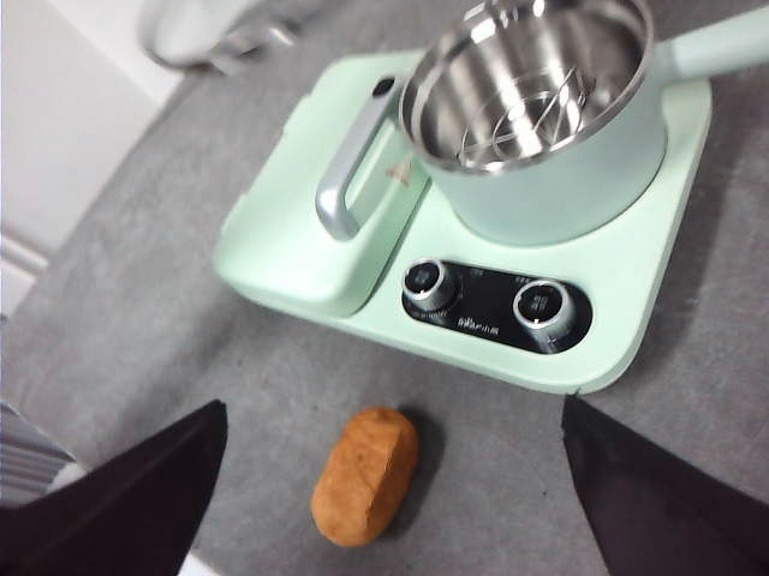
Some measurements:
> With scissors working down from the picture's top, which of the chrome handle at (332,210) or the potato do they reach first?
the chrome handle
> If the picture were mirrored top-to-bottom, would the chrome handle then sit nearer the bottom edge than the potato?
yes
